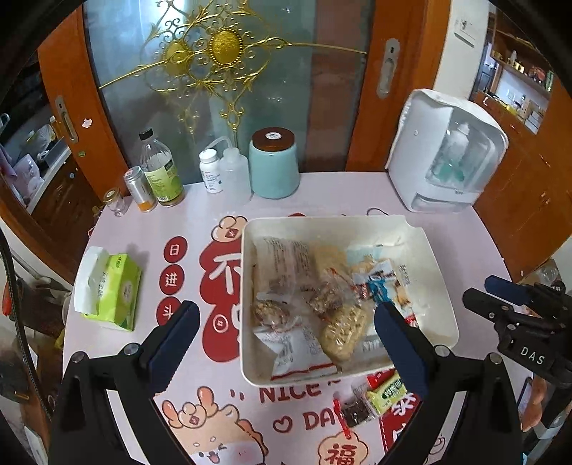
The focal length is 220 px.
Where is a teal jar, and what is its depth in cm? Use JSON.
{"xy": [274, 168], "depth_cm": 42.3}
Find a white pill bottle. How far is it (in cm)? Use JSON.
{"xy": [211, 172], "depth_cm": 44.7}
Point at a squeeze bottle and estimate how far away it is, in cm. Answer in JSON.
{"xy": [234, 174], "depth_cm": 41.7}
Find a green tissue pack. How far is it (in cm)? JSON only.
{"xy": [114, 288], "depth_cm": 28.6}
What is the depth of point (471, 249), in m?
0.425
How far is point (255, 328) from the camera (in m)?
0.289
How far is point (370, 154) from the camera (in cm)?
54.5
